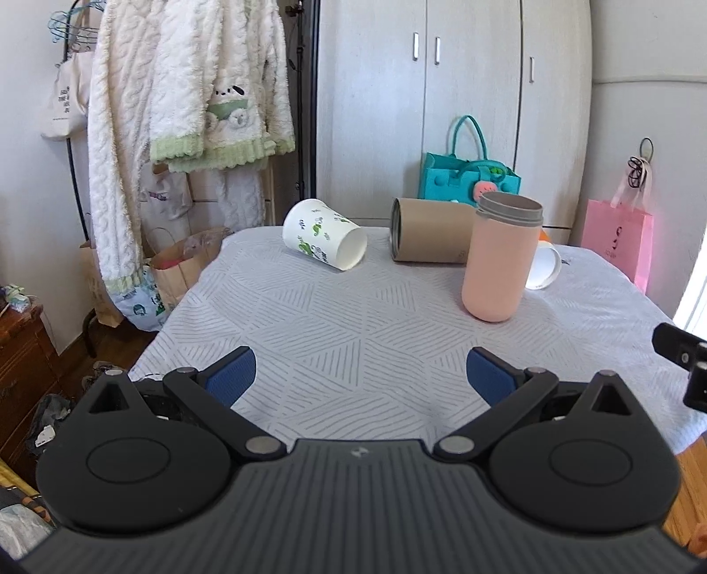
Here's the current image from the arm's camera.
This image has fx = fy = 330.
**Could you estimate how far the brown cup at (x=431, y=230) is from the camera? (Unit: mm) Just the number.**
364

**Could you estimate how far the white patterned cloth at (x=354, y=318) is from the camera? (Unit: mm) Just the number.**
293

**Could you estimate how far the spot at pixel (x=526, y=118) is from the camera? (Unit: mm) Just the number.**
959

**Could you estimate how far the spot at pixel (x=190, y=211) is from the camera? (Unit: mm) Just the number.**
1205

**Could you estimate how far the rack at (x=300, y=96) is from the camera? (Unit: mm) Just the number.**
1054

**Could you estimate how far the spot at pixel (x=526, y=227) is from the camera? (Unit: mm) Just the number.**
240

